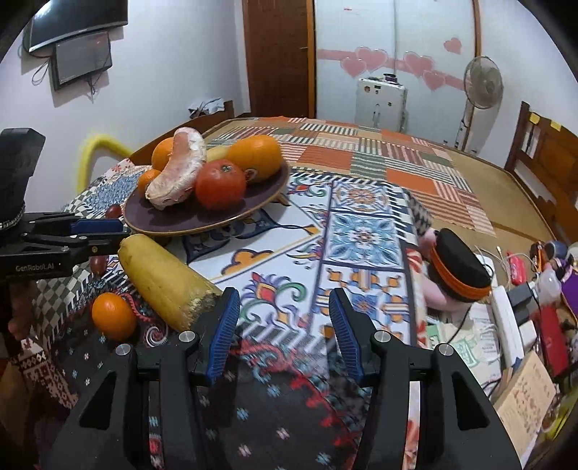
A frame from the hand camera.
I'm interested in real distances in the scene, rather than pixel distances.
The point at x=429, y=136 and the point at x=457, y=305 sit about 1968 mm from each other.
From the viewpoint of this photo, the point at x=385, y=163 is 720 mm away.
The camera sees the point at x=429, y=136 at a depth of 1557 mm.
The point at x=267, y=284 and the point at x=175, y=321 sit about 72 mm from each other.
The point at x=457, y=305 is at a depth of 273 mm.
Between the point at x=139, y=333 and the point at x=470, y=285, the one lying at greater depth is the point at x=470, y=285.
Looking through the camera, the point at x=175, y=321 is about 104 mm away.
